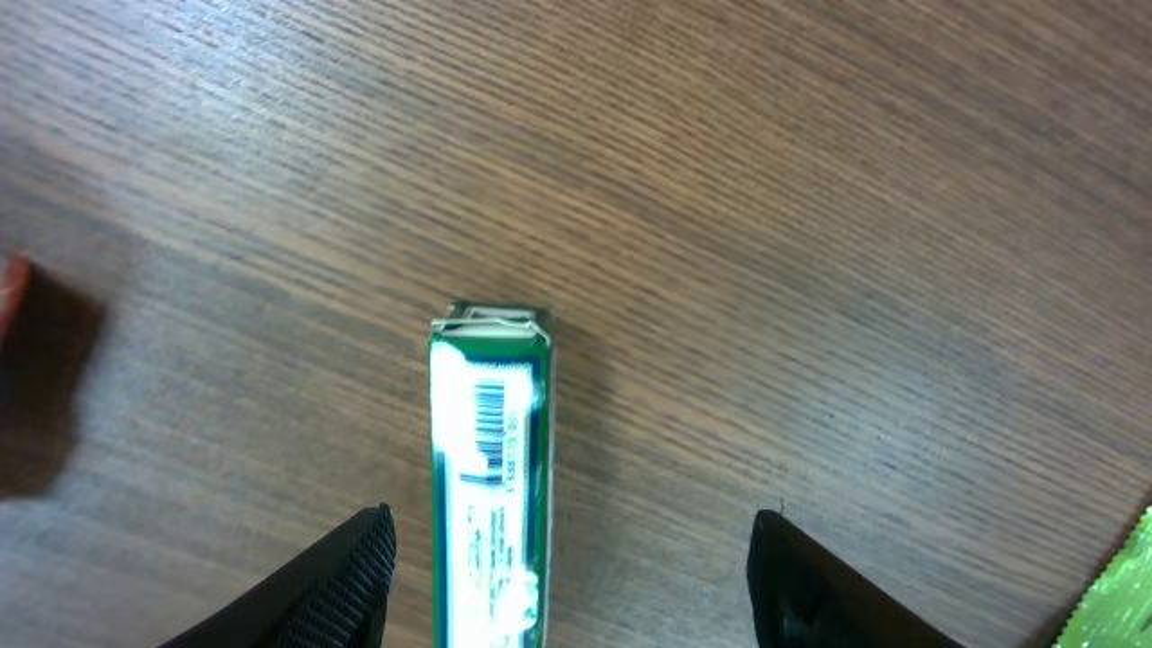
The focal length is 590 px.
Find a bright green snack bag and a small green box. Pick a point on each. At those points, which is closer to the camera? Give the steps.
Bright green snack bag: at (1109, 623), depth ≈ 17.6 cm
Small green box: at (490, 344), depth ≈ 11.5 cm
Depths: 11.5 < 17.6
Answer: small green box
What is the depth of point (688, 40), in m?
0.140
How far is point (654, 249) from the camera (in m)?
0.149
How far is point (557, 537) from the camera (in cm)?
16.3
